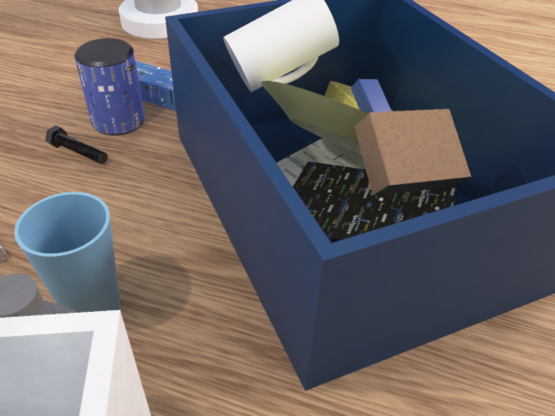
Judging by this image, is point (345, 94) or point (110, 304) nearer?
point (110, 304)

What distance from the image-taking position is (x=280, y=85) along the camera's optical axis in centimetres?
51.4

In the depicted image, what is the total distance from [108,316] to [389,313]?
0.247 metres

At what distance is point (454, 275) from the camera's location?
419 mm

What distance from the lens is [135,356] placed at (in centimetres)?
46.5

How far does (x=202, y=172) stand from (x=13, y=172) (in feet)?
0.801

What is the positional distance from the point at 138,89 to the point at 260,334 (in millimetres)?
388

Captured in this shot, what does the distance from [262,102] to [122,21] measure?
0.388m

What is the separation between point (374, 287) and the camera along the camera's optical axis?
38.0cm

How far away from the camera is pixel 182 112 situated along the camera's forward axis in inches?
25.26

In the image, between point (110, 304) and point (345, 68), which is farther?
point (345, 68)

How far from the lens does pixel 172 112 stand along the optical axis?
757mm

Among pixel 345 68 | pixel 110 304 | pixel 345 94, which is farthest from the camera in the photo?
pixel 345 68

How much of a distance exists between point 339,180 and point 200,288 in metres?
0.195

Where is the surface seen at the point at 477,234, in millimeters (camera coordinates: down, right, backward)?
(19, 149, -390)

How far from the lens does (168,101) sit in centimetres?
75.3

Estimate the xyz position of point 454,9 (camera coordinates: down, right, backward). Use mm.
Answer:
(-404, 360, -1064)

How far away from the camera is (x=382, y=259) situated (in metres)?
0.359

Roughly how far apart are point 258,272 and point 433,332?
0.168 m

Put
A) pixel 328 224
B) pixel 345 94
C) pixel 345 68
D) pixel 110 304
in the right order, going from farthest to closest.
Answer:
pixel 345 68 → pixel 345 94 → pixel 328 224 → pixel 110 304

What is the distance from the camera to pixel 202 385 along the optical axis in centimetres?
44.8

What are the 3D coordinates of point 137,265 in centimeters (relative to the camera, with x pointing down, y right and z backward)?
(6.0, -14.7, -54.4)
